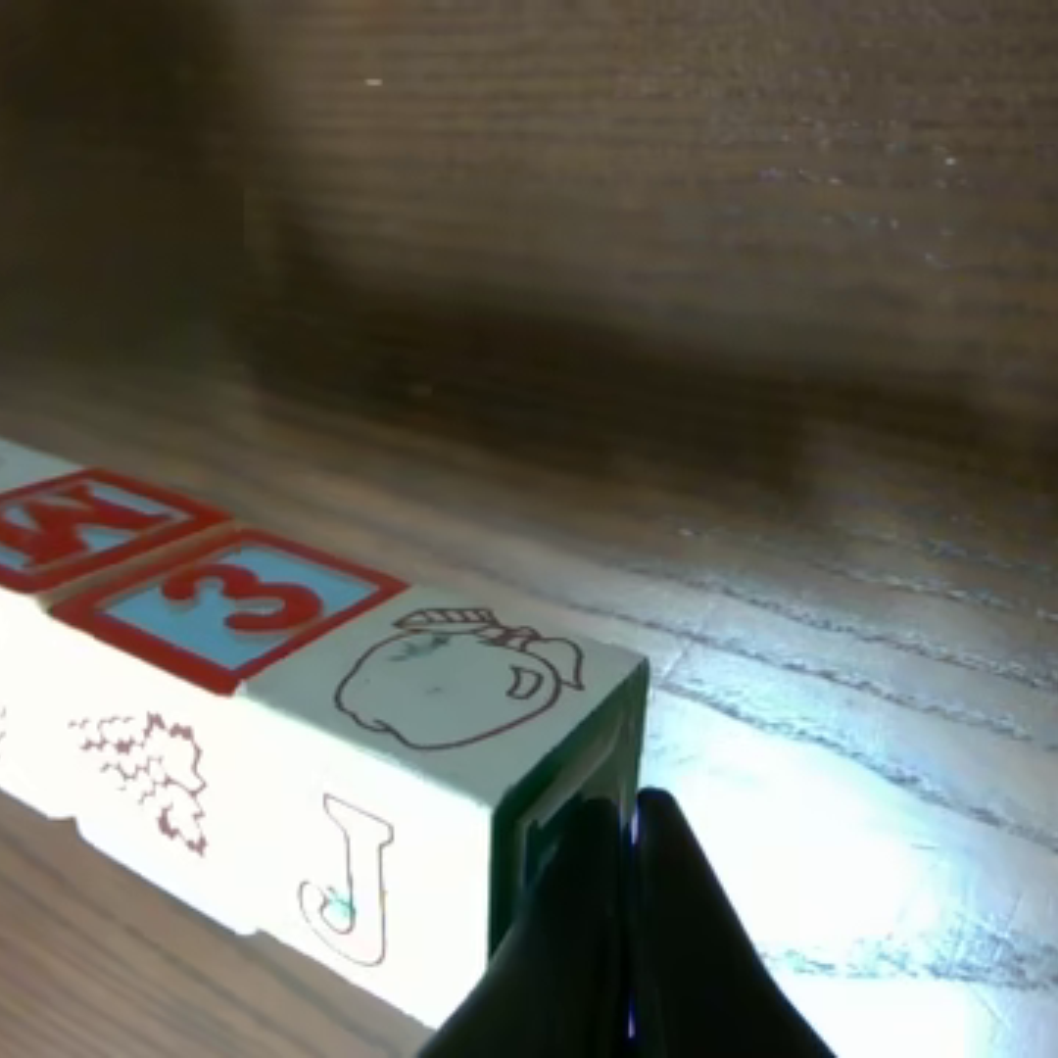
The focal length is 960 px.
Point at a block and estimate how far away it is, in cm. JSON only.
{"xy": [412, 718], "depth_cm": 9.3}
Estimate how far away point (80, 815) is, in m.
0.111
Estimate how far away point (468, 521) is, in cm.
17.8
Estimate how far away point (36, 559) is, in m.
0.115
